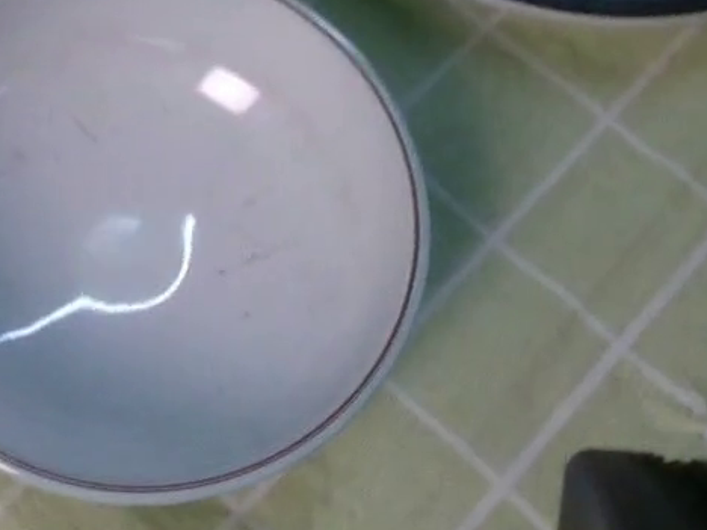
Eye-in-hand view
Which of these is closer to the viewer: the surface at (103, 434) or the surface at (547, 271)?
The surface at (103, 434)
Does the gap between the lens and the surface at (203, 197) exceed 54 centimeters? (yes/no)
No
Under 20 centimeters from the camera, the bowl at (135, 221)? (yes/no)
No
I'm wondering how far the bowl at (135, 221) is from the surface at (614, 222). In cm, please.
Roughly 12.2 centimeters
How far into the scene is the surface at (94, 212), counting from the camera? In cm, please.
Roughly 33.1 centimeters
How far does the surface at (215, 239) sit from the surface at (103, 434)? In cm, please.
Roughly 6.0 centimeters
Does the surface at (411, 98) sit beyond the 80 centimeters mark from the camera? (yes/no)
No
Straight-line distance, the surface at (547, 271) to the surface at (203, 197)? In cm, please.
Roughly 8.8 centimeters
